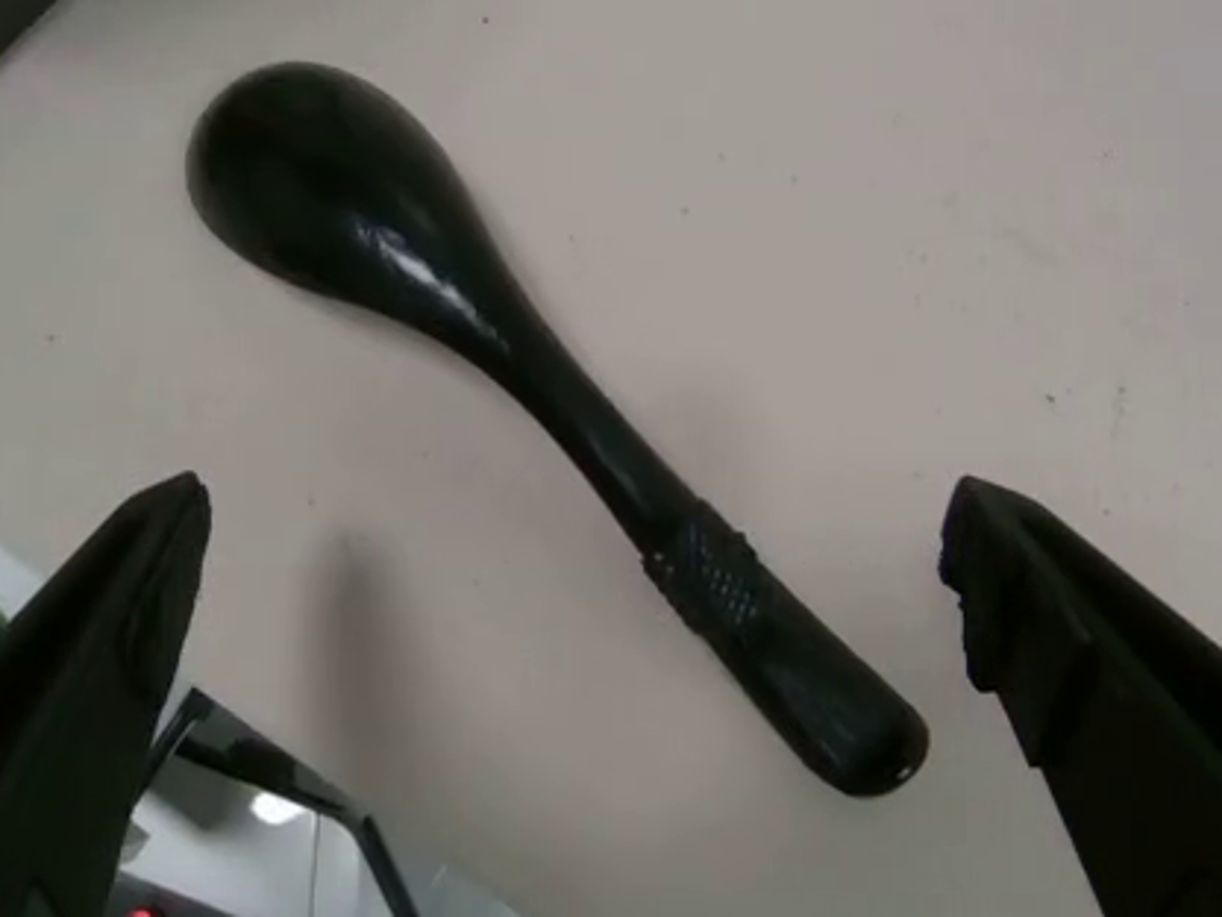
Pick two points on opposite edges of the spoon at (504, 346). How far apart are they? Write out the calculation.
Physical span ~ 16.1 cm
Opposite edges: (223, 94), (927, 726)
Apparent span = sqrt((927 - 223)**2 + (726 - 94)**2) = 946 px
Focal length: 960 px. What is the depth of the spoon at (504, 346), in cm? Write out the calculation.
Depth = focal length * physical span / apparent span = 960 * 16.1 / 946 = 16.3 cm
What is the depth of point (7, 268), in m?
0.176
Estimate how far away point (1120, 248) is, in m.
0.184
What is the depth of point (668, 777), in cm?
16.0
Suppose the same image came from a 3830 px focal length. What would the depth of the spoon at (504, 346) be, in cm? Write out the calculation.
Depth = focal length * physical span / apparent span = 3830 * 16.1 / 946 = 65.2 cm
